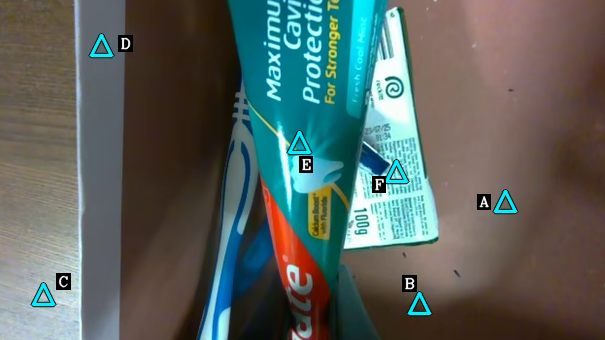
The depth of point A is 136 millimetres.
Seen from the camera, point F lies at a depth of 115 millimetres.
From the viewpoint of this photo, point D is 69 millimetres away.
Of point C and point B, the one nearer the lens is point B.
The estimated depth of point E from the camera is 62 millimetres.
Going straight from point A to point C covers 293 millimetres.
